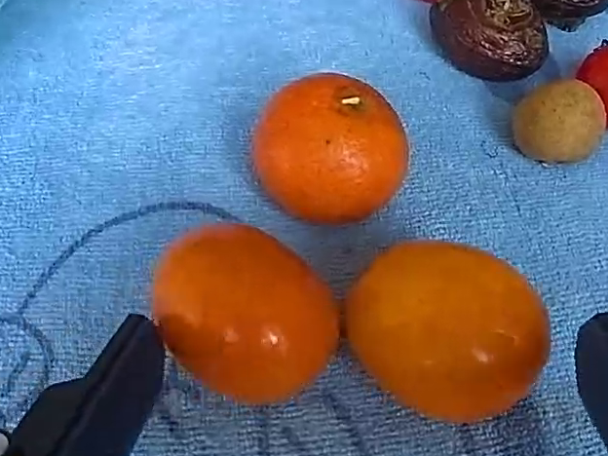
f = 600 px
An instruction says 'move ___ from the tan round fruit near (557, 126) to reach the mandarin near (238, 306)' in the camera's view. Which word would make it wrong, right or left? right
The arm must reach the mandarin near (238, 306), starting from the tan round fruit near (557, 126); which direction across the image is that, left or right? left
Relative to the tan round fruit near (557, 126), does the mandarin near (238, 306) belong to the background or the foreground of the shot? the foreground
